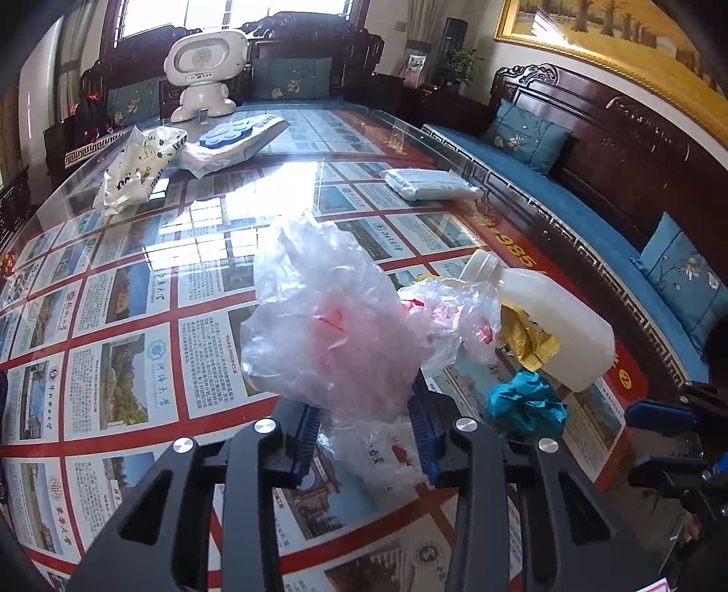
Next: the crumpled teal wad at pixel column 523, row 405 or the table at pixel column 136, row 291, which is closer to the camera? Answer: the crumpled teal wad
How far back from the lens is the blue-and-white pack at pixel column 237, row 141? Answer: approx. 328 mm
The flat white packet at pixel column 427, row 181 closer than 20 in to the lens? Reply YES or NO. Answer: YES
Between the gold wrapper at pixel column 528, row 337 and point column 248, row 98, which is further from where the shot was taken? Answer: point column 248, row 98
